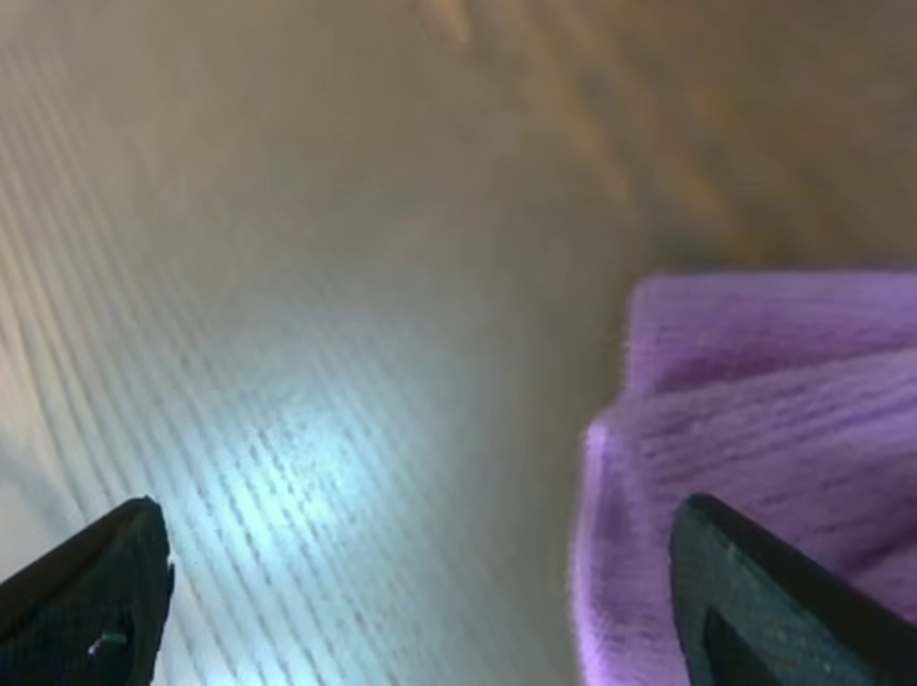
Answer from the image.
### left or right to line up w/ the purple cloth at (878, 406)?
right

### How far must the jaws travel forward to reach the level of the purple cloth, in millimetres?
approx. 51 mm

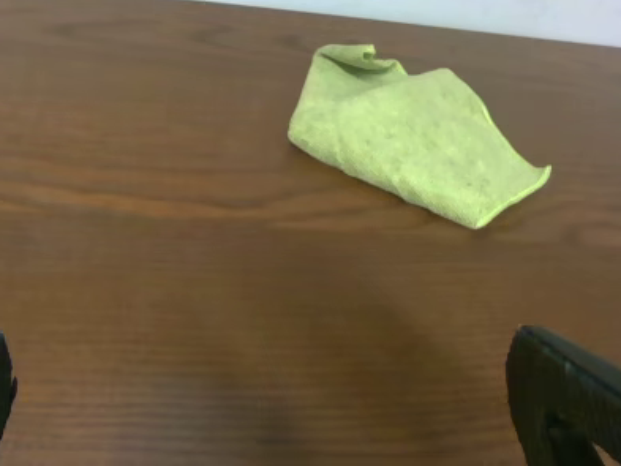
### left or right to line up w/ the green cloth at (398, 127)?
right

### How far must the jaws travel forward to reach the level of the green cloth, in millimetres?
approx. 296 mm

